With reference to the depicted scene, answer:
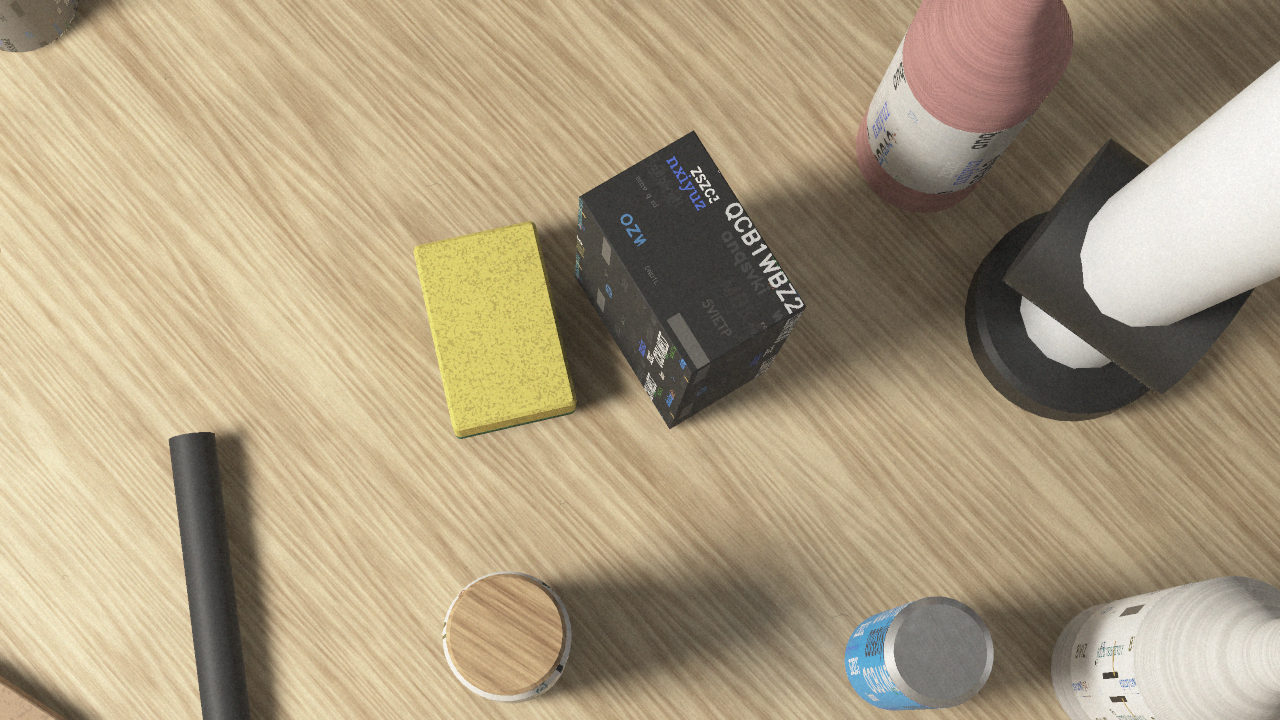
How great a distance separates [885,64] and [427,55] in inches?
10.38

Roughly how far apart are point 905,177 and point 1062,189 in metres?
0.11

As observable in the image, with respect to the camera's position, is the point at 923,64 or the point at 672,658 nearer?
the point at 923,64

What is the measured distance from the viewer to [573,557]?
105.1cm

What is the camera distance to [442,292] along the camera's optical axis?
1.04 m

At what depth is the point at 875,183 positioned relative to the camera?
1086 millimetres

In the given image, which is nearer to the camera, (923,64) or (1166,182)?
(1166,182)

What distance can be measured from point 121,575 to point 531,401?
24.1 centimetres

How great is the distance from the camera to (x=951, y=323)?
1085mm

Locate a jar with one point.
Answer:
(507, 637)

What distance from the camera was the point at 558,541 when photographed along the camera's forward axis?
3.452ft

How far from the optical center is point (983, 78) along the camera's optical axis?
898 millimetres

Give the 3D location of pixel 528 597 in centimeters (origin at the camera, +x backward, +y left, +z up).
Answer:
(-91.8, 5.3, -11.3)

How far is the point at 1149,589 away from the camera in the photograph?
106.2cm

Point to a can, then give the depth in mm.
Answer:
(920, 655), 916 mm

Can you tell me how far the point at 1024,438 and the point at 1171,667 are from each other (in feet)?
0.77

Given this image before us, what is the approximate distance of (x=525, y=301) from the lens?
1.04 metres

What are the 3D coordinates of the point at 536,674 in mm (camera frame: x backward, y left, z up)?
(-912, 49, -149)

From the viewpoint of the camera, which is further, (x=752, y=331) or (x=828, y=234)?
(x=828, y=234)
